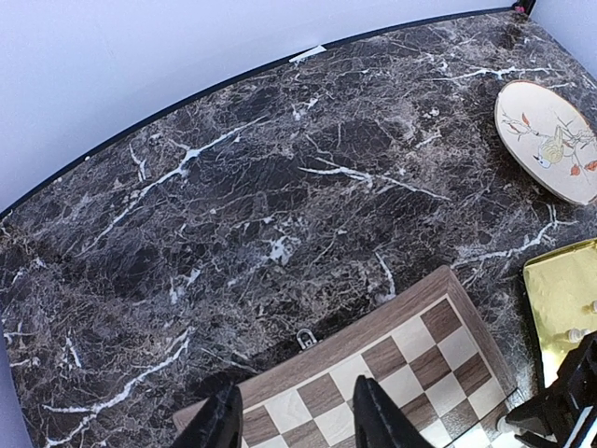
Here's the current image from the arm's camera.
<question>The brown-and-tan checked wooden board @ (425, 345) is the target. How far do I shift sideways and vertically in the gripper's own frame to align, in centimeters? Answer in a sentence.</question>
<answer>The alignment correction needed for the brown-and-tan checked wooden board @ (425, 345) in the gripper's frame is 11.3 cm to the right and 10.8 cm down.</answer>
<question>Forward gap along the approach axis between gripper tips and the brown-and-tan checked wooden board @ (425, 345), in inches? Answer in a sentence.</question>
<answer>The forward distance from the fingertips along the tool axis to the brown-and-tan checked wooden board @ (425, 345) is 4.8 in.</answer>
